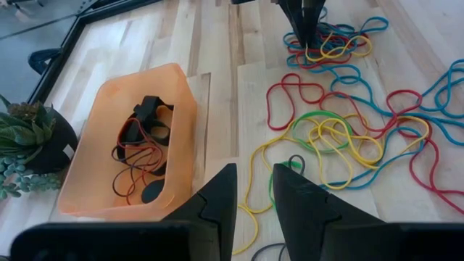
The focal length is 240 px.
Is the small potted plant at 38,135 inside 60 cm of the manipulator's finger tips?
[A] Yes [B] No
[A]
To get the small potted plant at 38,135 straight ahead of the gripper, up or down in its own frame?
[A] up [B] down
[B]
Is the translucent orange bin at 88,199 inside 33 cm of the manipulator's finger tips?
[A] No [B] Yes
[B]
